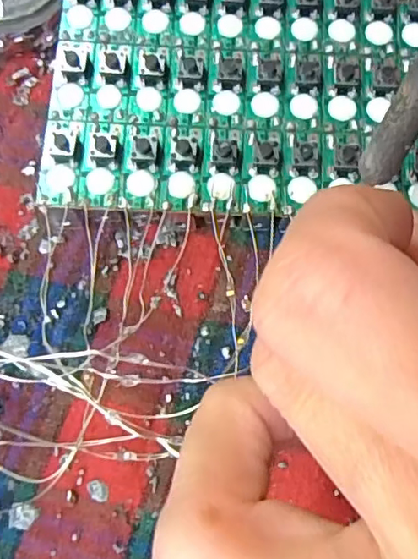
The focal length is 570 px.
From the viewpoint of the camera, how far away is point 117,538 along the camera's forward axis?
0.422 ft

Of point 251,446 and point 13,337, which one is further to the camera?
point 13,337

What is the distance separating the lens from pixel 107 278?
0.14 m

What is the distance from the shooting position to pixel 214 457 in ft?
0.27

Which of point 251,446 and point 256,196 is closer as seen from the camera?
point 251,446

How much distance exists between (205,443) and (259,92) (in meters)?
0.09

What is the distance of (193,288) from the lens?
0.14m

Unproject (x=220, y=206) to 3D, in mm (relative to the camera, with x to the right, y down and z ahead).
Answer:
(3, -17, 132)

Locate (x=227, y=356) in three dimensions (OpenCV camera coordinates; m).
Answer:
(0.005, 0.018, 0.136)

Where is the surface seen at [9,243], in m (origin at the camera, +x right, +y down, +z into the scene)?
(-0.050, -0.009, 0.148)

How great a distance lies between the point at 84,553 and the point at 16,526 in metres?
0.02

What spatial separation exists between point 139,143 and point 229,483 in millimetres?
82

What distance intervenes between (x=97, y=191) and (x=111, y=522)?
2.96 inches

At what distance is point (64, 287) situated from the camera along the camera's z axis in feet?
0.47

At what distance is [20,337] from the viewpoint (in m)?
0.14

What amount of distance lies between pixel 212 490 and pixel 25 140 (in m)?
0.11

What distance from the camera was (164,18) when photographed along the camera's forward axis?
0.476ft

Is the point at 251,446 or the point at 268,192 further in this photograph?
the point at 268,192

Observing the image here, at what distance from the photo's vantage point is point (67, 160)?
136 mm

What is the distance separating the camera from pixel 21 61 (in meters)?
0.16

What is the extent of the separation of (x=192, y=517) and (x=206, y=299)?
0.07 metres
